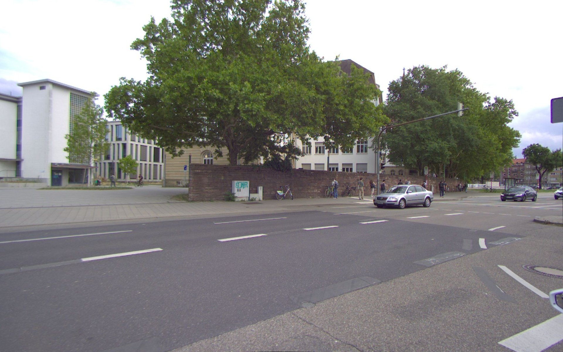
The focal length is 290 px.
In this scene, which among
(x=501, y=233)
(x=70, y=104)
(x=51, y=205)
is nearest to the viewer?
(x=501, y=233)

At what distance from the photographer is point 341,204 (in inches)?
674

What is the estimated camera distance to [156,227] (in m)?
8.66

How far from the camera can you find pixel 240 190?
19.7m

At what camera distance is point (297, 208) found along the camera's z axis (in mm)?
14828

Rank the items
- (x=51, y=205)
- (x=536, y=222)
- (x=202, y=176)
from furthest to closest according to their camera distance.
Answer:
(x=202, y=176), (x=51, y=205), (x=536, y=222)

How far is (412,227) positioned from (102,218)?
35.2 ft

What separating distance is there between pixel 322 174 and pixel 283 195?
520 cm

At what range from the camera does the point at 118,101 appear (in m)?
17.4

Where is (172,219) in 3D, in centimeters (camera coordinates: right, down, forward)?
(-405, 145, 1052)

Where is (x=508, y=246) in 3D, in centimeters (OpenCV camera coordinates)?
(495, 144, 635)

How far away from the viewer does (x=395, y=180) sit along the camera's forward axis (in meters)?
33.7

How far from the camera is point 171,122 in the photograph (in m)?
20.7

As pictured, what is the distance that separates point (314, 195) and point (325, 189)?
7.71 feet

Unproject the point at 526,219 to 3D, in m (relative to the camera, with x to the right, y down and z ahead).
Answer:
(9.07, 1.49, 10.78)

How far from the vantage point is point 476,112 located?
37.9 metres

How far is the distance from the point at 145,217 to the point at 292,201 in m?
9.57

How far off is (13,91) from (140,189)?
1225 inches

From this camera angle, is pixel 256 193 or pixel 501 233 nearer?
pixel 501 233

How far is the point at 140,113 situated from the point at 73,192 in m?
6.41

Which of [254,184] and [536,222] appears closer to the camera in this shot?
[536,222]

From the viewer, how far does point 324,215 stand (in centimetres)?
1168

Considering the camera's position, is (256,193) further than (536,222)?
Yes
